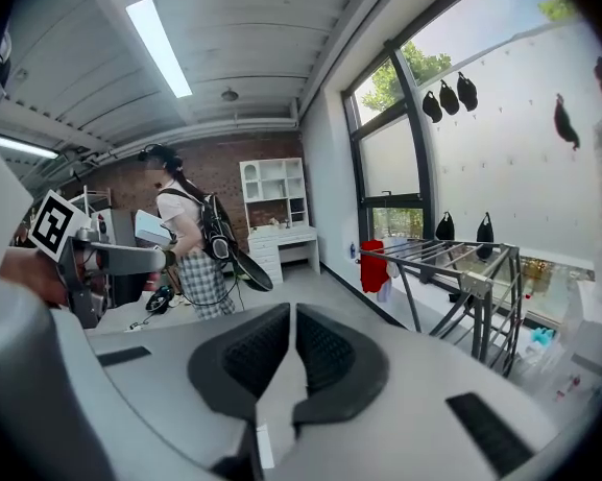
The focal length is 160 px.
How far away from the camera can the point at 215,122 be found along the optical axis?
192.3 centimetres

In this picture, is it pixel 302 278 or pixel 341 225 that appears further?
pixel 302 278

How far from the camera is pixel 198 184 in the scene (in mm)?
2369

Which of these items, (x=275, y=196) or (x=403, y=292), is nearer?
(x=403, y=292)

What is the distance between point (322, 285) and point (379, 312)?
34.75 inches

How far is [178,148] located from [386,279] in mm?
3619

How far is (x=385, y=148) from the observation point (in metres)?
1.382

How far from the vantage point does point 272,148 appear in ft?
8.602

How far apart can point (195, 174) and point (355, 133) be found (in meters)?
2.651

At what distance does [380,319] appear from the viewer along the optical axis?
1363mm

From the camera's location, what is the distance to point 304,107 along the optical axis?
211.6 centimetres

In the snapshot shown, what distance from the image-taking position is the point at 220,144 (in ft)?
7.732

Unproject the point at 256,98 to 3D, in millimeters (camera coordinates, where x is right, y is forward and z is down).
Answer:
(-695, 1941, -2301)

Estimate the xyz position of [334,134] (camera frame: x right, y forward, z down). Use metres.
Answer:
(0.435, 1.718, -1.320)

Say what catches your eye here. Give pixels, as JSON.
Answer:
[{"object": "rack", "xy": [463, 268]}]

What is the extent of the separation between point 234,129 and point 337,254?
2680 mm

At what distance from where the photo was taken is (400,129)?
1.138 metres

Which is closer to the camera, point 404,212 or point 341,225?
point 404,212
